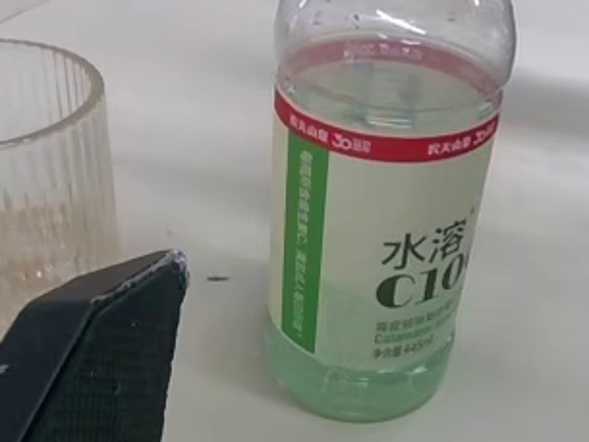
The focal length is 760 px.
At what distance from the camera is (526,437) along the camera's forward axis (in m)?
0.233

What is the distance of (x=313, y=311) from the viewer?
21.6 cm

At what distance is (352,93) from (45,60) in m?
0.107

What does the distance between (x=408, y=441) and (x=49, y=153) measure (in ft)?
0.431

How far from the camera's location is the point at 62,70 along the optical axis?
0.764 ft

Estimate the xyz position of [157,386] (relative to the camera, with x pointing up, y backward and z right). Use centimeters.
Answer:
(-1.9, -8.8, -1.5)

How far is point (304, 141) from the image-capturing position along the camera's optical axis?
0.192 meters

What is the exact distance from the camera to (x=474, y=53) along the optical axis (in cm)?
17.3

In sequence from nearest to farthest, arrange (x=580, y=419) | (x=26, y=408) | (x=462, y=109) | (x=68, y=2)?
(x=26, y=408) → (x=462, y=109) → (x=580, y=419) → (x=68, y=2)

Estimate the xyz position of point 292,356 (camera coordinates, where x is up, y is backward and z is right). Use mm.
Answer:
(-41, -233, -1)

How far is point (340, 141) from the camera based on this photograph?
0.186 metres

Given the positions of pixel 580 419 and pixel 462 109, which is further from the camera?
pixel 580 419

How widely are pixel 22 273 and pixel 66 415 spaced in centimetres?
15.2

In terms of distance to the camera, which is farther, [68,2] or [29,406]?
[68,2]

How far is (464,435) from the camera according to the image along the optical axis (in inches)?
9.15

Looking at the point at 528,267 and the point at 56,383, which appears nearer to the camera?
the point at 56,383

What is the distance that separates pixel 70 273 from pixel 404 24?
0.115 meters

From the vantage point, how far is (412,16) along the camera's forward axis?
171 millimetres

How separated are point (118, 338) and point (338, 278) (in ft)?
0.425

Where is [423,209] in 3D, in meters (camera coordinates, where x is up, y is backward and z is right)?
(0.003, -0.193, 0.033)

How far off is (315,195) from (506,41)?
0.201ft

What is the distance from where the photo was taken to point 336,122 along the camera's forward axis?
183 mm

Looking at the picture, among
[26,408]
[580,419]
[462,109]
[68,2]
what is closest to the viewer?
[26,408]
